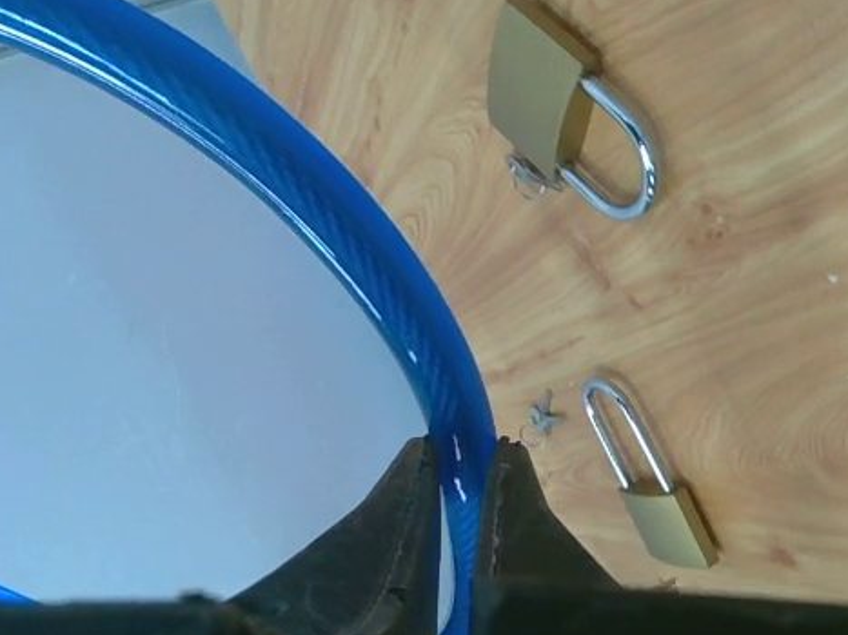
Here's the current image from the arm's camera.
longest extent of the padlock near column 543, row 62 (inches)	4
